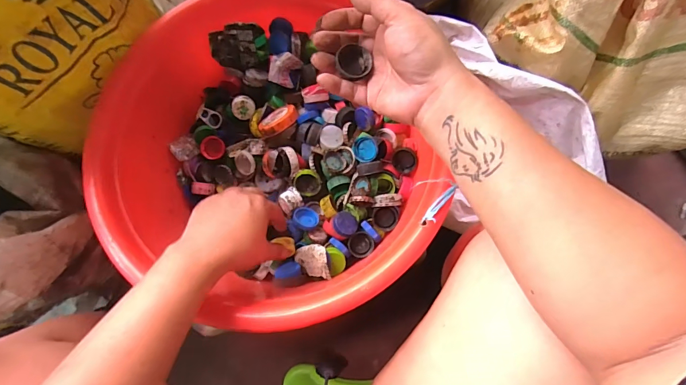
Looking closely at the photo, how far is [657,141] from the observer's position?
0.49 meters

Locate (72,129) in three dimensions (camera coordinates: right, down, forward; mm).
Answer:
(-332, -77, 456)

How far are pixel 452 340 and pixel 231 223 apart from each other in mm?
226

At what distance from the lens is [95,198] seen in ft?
1.25

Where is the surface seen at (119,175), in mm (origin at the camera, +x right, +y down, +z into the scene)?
(-247, -19, 410)

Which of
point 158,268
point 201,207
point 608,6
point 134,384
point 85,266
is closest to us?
point 134,384

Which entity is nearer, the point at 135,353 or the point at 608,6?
the point at 135,353

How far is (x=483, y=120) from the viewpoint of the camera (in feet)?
0.81

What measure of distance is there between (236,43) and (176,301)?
13.46 inches

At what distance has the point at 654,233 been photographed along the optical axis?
0.22 m

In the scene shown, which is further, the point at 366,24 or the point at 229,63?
the point at 229,63

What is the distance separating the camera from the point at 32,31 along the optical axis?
36.1cm

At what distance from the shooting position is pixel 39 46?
1.216ft

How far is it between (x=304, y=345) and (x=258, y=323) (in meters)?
0.43

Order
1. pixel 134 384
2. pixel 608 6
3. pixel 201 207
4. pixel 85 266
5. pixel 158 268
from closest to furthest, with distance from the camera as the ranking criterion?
1. pixel 134 384
2. pixel 158 268
3. pixel 201 207
4. pixel 608 6
5. pixel 85 266

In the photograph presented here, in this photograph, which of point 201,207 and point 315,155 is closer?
point 201,207

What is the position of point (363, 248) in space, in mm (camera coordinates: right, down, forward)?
(25, 68, 452)

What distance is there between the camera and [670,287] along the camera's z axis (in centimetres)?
20.2

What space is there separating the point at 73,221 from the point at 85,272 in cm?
9.1

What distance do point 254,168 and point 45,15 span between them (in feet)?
0.84

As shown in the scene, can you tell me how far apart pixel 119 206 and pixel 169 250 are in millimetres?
122

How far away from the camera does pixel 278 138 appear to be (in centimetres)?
46.8

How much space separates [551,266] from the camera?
22.8cm
